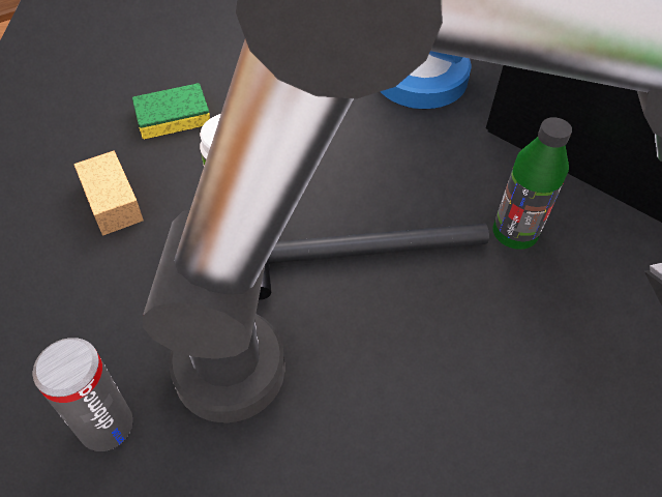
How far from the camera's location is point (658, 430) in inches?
25.09

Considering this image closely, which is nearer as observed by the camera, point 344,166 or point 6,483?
point 6,483

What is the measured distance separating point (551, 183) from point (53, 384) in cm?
51.4

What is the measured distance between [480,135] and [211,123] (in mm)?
378

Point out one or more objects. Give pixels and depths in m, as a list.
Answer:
- box (109, 193): 0.758 m
- bottle (534, 185): 0.684 m
- can (83, 393): 0.517 m

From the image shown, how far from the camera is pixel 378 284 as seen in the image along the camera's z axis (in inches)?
28.90

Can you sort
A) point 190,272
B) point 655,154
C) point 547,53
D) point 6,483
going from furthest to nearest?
point 655,154 → point 6,483 → point 190,272 → point 547,53

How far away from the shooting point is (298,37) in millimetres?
282

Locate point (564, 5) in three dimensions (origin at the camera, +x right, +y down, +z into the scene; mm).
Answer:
(119, -124, 333)

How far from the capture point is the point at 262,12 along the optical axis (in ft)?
0.898

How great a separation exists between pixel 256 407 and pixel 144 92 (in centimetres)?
52.9

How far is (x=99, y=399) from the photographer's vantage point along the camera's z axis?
1.773ft

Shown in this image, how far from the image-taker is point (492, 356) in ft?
2.237

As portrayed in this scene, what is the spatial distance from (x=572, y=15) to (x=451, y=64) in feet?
1.970

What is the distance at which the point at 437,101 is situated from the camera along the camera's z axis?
903 millimetres

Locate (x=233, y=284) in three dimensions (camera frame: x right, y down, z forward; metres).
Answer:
(-0.073, 0.027, 0.475)

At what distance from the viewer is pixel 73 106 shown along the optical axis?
2.983ft

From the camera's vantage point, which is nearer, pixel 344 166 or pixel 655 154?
pixel 655 154
